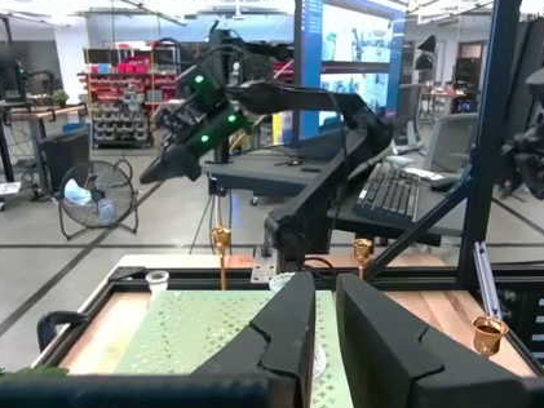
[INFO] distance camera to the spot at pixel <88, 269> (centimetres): 242.8
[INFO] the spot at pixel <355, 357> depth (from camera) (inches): 3.3
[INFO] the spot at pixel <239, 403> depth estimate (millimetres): 35
